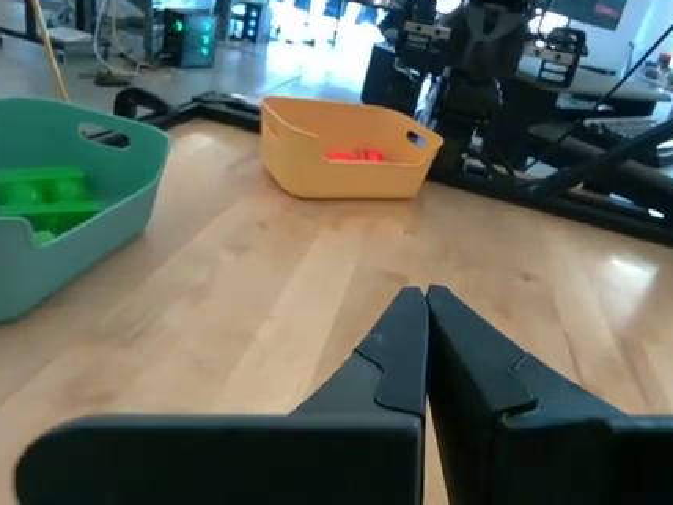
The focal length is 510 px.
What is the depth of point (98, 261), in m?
0.372
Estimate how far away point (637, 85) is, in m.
1.187
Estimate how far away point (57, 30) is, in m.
4.056
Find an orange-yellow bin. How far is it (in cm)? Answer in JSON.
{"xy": [315, 118], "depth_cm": 65.1}
